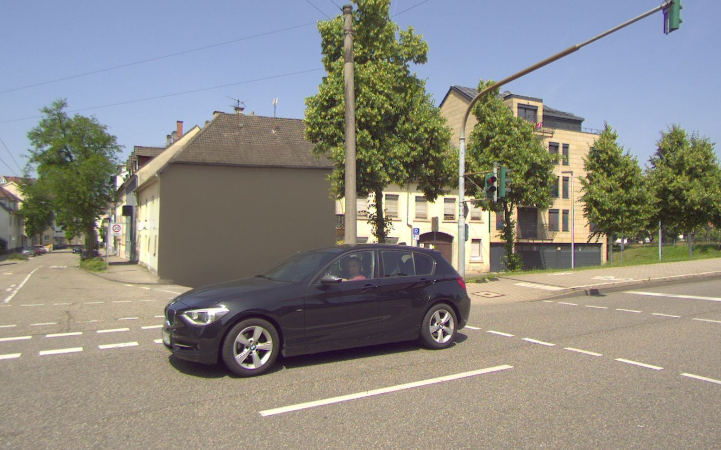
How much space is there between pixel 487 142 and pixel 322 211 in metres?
10.8

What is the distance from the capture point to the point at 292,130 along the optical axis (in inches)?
1306

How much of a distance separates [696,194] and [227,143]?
27.6 m

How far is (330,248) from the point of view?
17462mm

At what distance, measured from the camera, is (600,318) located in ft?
28.6

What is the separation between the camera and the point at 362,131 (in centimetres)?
1646

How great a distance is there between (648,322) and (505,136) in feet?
49.9

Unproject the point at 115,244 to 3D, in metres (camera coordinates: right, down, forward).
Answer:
(-39.13, 2.96, 70.89)

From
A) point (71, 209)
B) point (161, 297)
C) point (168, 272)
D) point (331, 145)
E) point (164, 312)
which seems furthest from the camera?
point (71, 209)

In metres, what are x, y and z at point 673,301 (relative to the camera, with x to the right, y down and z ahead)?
(7.06, 1.68, 10.65)

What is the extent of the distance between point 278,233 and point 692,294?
21284 millimetres

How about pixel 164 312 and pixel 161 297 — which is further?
pixel 161 297

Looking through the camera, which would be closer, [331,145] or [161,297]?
[161,297]

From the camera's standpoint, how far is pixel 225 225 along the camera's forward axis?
2684 centimetres

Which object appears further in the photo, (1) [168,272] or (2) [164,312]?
(1) [168,272]

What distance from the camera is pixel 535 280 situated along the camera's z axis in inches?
544

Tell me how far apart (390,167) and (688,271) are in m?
11.0

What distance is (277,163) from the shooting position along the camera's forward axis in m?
28.3

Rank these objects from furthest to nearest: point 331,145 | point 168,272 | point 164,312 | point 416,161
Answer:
point 168,272 → point 416,161 → point 331,145 → point 164,312

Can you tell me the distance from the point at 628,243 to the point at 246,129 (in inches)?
1876

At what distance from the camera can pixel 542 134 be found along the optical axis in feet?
121

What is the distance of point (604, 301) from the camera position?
10.9 metres

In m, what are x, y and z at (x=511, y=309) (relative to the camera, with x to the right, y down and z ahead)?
(3.29, 1.77, 10.12)
